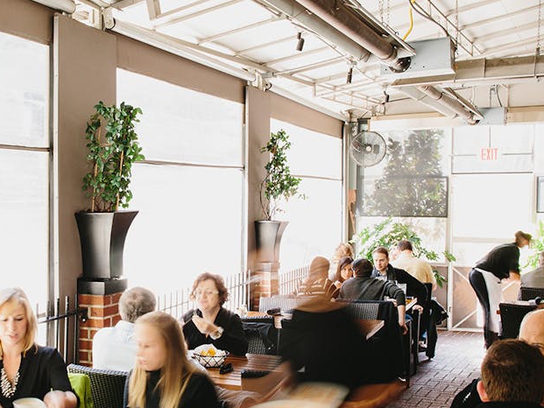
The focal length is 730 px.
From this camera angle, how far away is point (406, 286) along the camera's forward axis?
8.66 meters

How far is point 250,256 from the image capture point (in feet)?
26.7

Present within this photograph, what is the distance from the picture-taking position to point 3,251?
15.1 feet

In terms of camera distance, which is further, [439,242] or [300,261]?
[439,242]

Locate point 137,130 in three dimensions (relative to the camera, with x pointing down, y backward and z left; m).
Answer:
(-0.61, -6.04, 1.12)

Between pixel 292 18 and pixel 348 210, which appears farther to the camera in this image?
pixel 348 210

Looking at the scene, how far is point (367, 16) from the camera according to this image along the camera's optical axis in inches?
206

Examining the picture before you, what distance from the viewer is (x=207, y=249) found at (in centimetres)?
727

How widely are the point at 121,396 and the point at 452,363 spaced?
238 inches

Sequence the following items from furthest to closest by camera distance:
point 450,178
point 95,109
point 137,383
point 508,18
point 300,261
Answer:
point 450,178 > point 300,261 > point 508,18 > point 95,109 > point 137,383

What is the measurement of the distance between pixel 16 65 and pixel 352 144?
20.4 feet

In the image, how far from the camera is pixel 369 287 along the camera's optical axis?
7390 millimetres

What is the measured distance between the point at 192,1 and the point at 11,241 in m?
2.34

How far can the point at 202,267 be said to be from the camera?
722cm

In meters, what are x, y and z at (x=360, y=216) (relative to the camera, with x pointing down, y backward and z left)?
(0.22, -12.24, -1.46)

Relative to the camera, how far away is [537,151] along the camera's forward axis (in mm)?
11105

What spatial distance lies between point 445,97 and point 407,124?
2930 mm

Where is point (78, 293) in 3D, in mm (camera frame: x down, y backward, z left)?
(652, -5199, 1406)

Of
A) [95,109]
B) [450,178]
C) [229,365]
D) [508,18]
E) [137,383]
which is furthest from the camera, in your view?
[450,178]

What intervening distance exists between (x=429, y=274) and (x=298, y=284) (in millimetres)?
1646

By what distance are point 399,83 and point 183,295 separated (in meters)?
2.69

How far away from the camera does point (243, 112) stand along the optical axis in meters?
8.03
